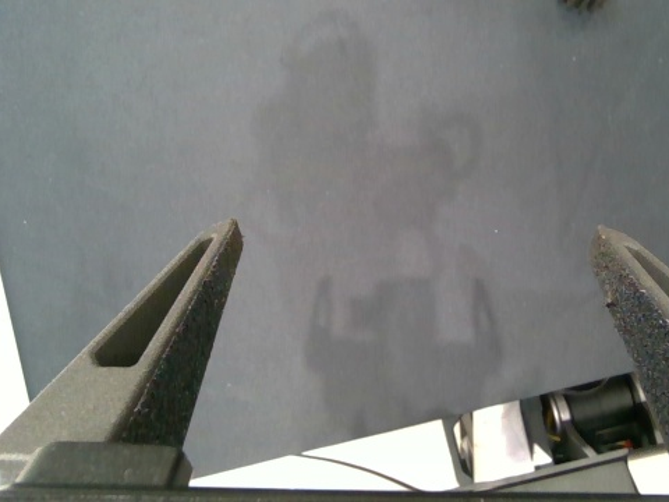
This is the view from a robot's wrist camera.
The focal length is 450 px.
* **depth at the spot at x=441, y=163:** 314 millimetres.
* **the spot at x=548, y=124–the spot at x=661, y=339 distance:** 259 millimetres.
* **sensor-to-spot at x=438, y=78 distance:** 316 millimetres.
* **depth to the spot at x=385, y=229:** 317 millimetres.
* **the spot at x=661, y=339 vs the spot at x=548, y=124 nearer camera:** The spot at x=661, y=339.
